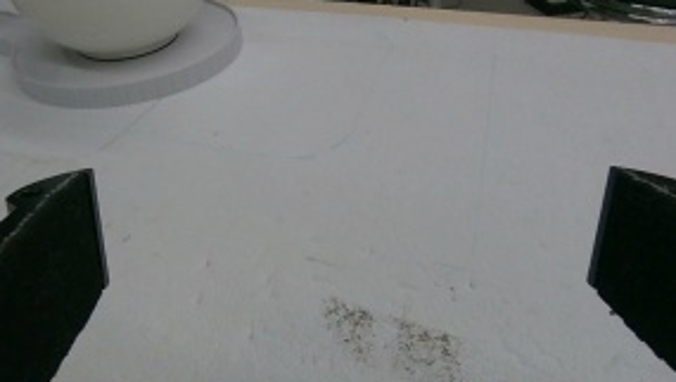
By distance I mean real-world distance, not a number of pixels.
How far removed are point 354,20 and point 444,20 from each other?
0.071m

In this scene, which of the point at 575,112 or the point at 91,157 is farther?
the point at 575,112

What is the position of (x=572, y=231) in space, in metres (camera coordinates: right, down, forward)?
(0.100, 0.017, 0.233)

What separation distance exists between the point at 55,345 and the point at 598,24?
18.98 inches

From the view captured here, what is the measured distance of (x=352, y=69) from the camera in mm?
350

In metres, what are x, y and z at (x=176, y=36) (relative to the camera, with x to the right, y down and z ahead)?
(-0.118, -0.113, 0.364)

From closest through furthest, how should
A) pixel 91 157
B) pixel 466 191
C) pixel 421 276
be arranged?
pixel 421 276 → pixel 466 191 → pixel 91 157

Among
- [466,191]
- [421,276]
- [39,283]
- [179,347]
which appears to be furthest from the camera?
[466,191]

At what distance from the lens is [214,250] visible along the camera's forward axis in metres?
0.223

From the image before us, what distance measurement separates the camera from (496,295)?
8.10 inches

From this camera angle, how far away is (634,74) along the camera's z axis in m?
0.338

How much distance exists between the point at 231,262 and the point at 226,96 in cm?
14.3

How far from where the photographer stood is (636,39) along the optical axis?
1.362 feet

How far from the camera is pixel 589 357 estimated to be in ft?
0.613

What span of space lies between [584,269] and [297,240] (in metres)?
0.117

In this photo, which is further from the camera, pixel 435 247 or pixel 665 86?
pixel 665 86

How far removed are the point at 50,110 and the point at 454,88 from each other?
25.8 centimetres

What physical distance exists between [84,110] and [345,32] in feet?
0.659

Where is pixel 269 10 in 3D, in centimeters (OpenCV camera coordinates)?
(-6.0, -15.6, 43.4)

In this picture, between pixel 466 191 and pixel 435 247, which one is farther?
pixel 466 191

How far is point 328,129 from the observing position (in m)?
0.295

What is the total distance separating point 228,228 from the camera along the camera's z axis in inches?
9.20

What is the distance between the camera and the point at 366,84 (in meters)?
0.335
